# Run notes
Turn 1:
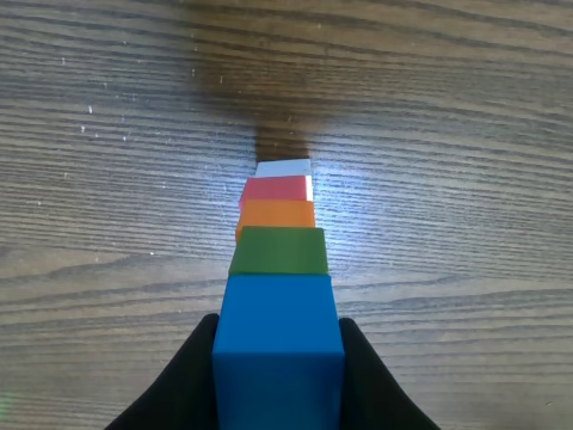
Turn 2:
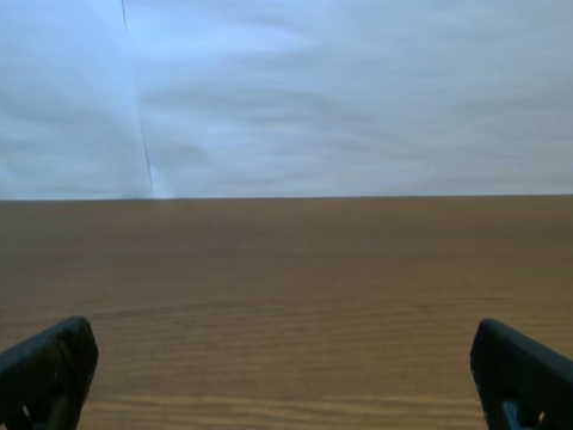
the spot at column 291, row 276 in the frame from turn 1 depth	0.099 m.
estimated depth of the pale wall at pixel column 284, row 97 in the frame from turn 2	0.581 m.
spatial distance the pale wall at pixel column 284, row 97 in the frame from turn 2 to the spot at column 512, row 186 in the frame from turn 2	0.403 m.
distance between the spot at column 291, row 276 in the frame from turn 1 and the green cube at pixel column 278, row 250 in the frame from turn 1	0.012 m.
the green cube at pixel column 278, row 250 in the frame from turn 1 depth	0.109 m.
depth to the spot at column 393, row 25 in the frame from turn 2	0.532 m.
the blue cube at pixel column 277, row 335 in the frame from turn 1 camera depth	0.080 m.
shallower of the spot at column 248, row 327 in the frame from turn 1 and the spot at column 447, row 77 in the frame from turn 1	The spot at column 248, row 327 in the frame from turn 1.
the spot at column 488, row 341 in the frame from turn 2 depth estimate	0.090 m.
